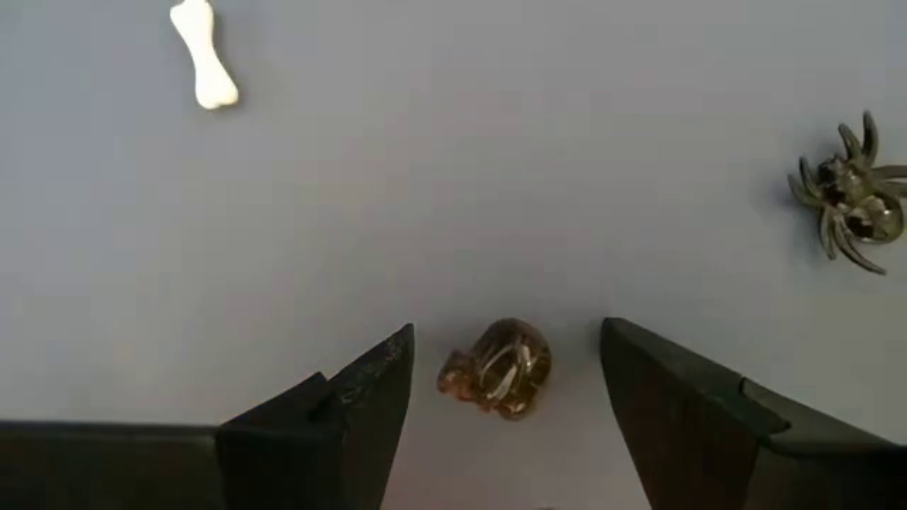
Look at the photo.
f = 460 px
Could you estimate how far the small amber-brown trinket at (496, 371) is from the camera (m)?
0.094 m or so.

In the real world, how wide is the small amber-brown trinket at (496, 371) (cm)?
1.8 cm

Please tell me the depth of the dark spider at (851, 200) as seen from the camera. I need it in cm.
Estimated at 10.2 cm.

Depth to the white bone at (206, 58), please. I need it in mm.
Somewhere near 105 mm.

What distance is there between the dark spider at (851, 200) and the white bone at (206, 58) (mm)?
Roughly 151 mm.

